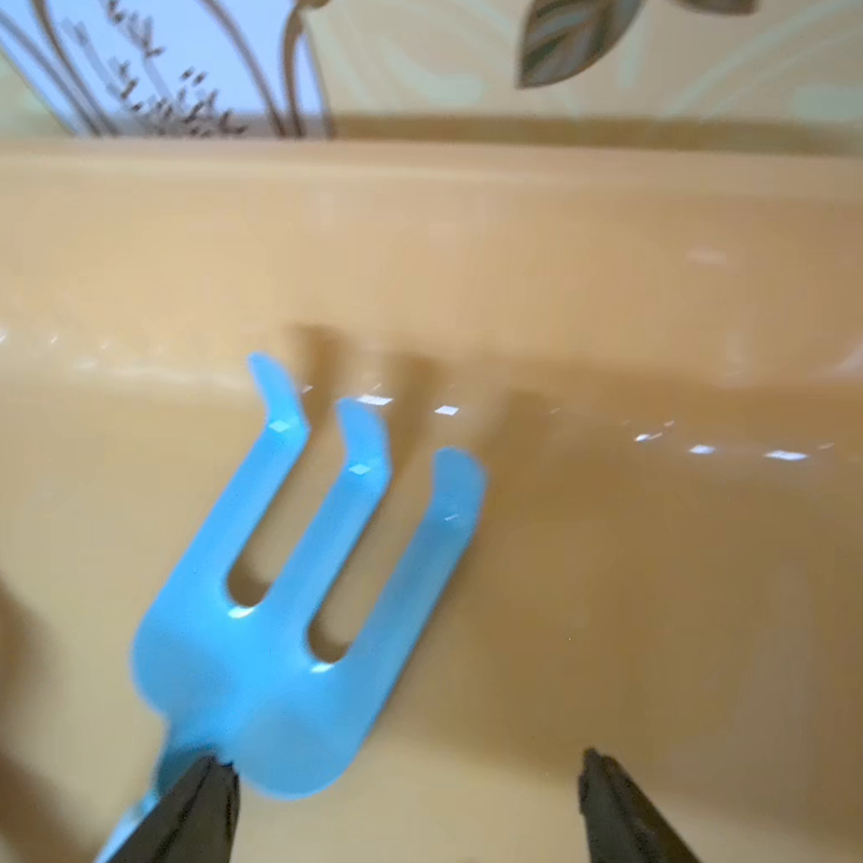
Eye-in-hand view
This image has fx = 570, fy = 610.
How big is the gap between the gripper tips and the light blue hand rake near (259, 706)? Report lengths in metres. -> About 0.059 meters
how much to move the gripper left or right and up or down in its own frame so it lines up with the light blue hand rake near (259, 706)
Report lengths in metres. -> Left 0.033 meters; down 0.028 meters
